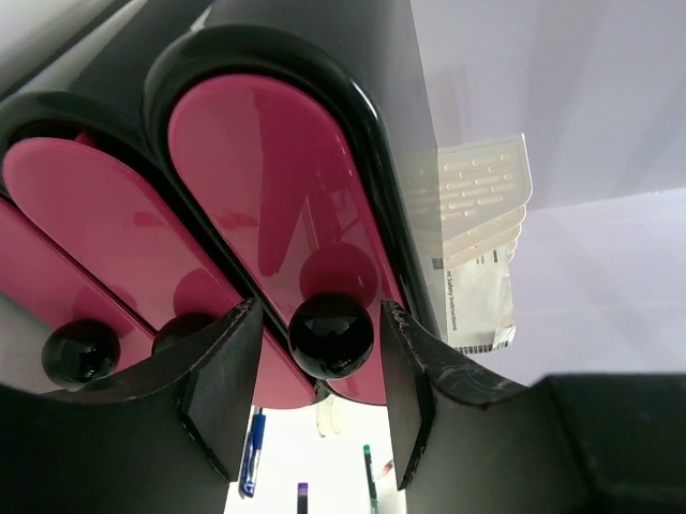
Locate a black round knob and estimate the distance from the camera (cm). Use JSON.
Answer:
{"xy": [330, 335], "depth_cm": 14.0}

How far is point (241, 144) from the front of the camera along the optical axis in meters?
0.109

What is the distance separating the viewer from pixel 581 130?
67.3 centimetres

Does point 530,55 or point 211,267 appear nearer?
point 211,267

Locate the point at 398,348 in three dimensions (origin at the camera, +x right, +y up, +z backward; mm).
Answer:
(15, -21, -102)

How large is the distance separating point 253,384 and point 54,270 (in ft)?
0.315

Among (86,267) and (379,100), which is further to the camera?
(86,267)

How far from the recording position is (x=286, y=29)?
0.094 m

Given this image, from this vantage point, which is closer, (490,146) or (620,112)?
(490,146)

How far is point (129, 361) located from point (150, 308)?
0.054m

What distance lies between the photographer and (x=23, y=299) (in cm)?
18.4

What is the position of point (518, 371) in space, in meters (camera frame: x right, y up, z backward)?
(0.412, -0.247, -0.940)

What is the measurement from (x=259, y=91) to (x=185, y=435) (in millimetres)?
75

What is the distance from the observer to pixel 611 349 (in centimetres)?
89.1

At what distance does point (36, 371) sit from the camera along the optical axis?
20.1 centimetres

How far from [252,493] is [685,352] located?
0.927 m

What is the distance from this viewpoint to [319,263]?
0.458 ft

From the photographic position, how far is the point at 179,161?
115 mm
